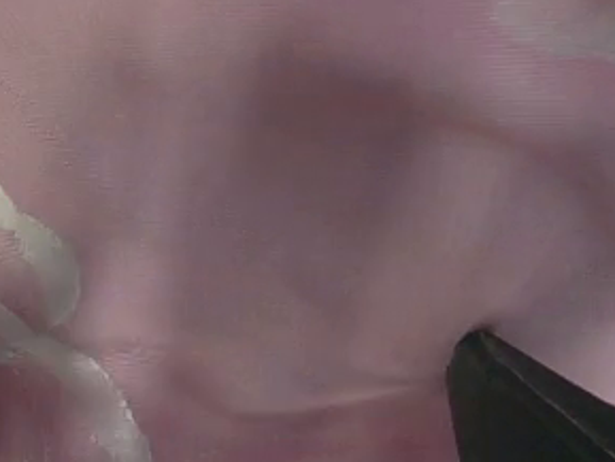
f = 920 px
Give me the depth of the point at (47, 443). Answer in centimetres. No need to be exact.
15
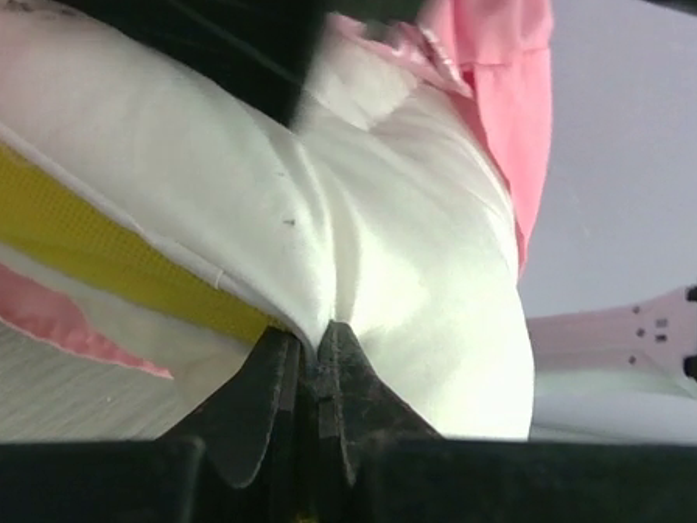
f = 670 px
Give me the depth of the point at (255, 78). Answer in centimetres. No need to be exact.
15
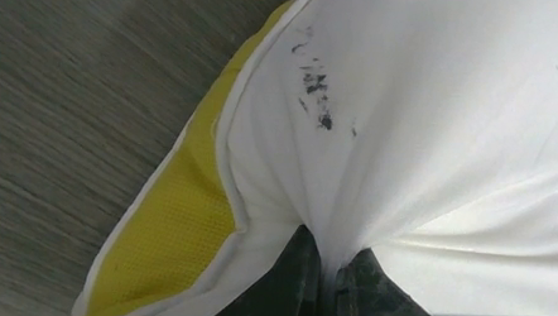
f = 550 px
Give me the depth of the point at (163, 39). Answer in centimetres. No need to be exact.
26
